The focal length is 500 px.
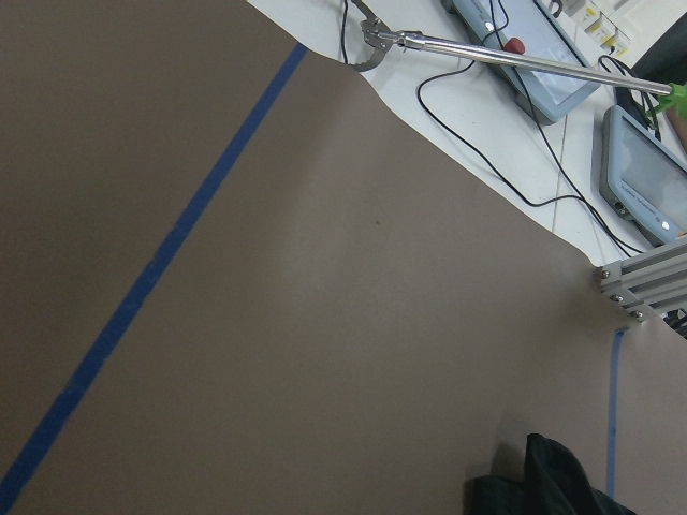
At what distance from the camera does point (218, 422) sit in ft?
0.92

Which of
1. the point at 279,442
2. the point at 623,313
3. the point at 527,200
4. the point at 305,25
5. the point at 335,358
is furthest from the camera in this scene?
the point at 527,200

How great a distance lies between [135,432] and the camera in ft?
0.84

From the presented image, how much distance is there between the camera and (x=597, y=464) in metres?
0.42

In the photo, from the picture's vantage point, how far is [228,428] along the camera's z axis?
0.922 feet

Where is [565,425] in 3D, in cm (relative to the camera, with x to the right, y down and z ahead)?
(18.5, 13.8, 41.7)

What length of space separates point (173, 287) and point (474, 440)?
23.8cm

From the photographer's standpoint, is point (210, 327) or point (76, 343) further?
point (210, 327)

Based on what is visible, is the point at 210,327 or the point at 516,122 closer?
the point at 210,327

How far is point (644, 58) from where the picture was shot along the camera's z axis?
4.289 ft

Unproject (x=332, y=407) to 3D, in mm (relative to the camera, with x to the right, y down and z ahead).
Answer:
(-7, 93, 318)

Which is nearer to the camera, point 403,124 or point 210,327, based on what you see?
point 210,327

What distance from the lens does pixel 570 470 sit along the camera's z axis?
36.9 centimetres

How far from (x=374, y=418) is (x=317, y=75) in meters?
0.28

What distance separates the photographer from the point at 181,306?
29.3 centimetres

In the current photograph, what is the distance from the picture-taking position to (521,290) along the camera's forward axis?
450mm

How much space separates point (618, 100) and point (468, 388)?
81.6 cm

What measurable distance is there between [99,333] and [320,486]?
15.3 centimetres

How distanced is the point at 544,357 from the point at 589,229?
0.38 m

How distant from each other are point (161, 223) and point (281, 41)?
201mm

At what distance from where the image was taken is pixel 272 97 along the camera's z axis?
385mm

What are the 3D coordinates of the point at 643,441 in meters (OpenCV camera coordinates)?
(0.278, 0.168, 0.461)

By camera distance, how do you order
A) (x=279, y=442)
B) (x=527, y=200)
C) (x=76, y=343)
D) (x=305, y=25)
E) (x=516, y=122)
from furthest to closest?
(x=516, y=122)
(x=527, y=200)
(x=305, y=25)
(x=279, y=442)
(x=76, y=343)
